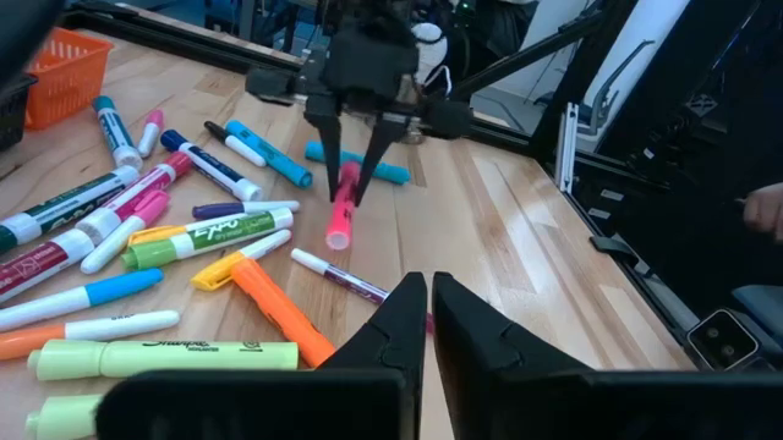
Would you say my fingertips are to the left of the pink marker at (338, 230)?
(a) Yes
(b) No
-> b
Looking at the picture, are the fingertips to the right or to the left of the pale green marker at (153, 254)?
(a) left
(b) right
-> b
